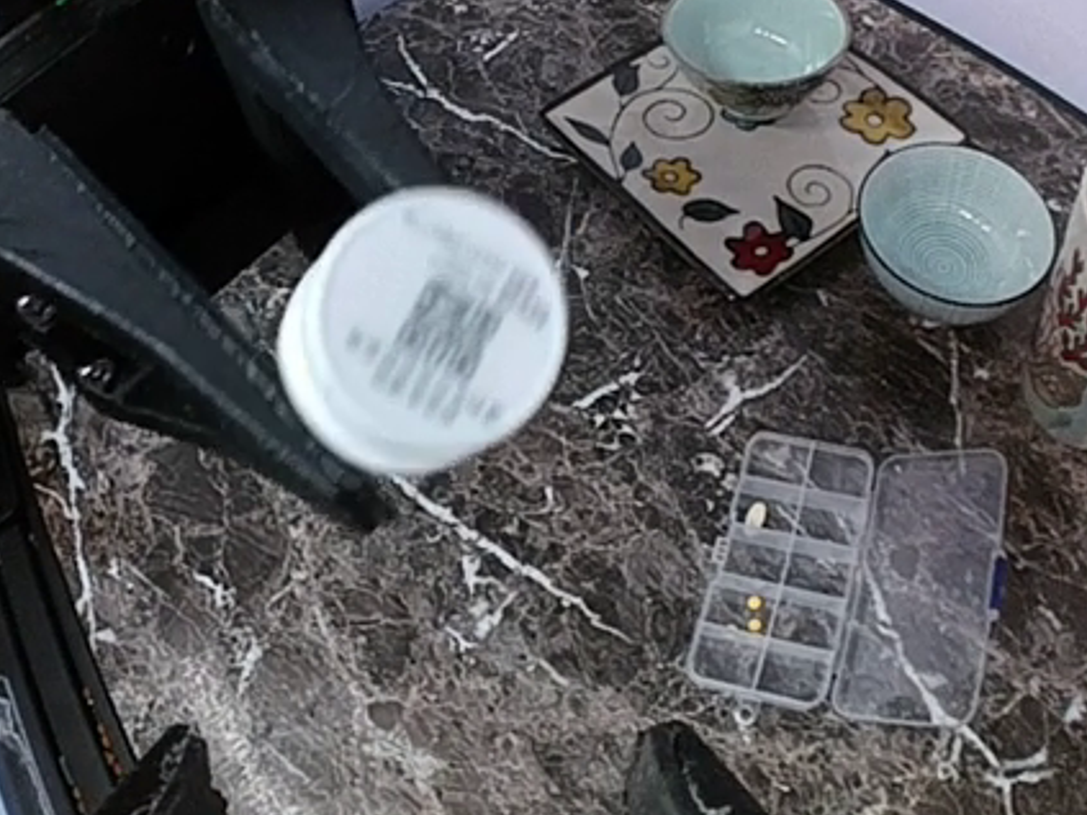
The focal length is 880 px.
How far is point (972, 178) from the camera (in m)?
0.421
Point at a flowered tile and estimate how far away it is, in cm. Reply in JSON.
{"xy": [731, 178], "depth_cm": 51.3}
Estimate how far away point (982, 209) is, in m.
0.420
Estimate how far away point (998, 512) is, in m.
0.361
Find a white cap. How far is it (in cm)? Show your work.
Position in the image: (420, 332)
Edge pixels: (318, 439), (531, 226)
Span in the image = √((531 - 318)² + (439 - 226)²) = 301 px
Physical span ≈ 2.9 cm
Distance from the camera = focal length · physical span / span in the image = 880 · 2.9 / 301 = 8.5 cm
